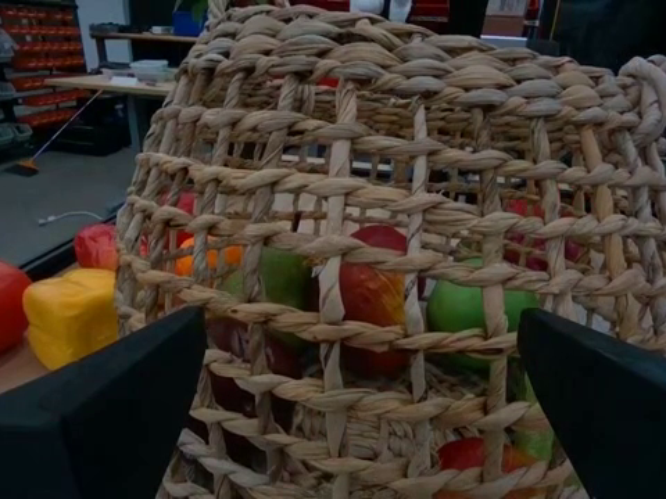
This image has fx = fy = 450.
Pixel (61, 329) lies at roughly 12 inches from the camera.
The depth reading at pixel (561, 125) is 5 inches.
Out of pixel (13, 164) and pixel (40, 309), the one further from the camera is pixel (13, 164).
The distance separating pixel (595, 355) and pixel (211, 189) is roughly 4 inches.
